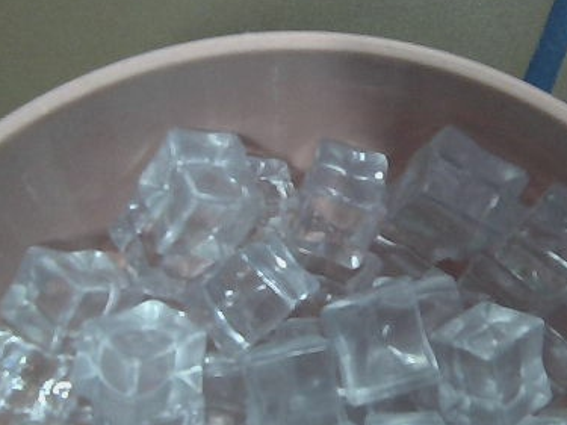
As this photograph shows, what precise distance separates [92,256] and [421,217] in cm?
8.3

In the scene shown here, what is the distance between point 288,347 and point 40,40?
0.139 metres

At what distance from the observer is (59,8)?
240mm

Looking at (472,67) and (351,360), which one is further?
(351,360)

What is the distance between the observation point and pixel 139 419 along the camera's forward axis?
0.582ft

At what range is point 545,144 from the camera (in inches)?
5.59

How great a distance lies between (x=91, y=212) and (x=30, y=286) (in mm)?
23

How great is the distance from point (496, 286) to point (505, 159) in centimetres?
3.3

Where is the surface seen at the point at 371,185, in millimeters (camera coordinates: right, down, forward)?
(22, -7, 176)

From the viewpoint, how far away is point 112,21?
0.238 m

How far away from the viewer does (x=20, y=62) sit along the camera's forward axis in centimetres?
24.1

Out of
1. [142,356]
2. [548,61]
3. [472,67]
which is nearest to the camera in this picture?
[472,67]

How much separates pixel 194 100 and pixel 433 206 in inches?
2.40

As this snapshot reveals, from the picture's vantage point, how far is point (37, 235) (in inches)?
6.92

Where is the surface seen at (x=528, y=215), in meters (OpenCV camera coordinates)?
(0.058, 0.001, 0.160)

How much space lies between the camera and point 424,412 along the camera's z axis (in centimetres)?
16.6

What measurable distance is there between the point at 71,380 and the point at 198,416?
0.033 meters

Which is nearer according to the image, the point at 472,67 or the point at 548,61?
the point at 472,67

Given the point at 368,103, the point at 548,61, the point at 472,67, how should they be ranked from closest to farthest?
1. the point at 472,67
2. the point at 368,103
3. the point at 548,61

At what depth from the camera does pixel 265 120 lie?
16.9 cm

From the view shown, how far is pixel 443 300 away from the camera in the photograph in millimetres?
172

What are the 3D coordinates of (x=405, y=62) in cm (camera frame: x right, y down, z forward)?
(2.3, -2.9, 13.2)
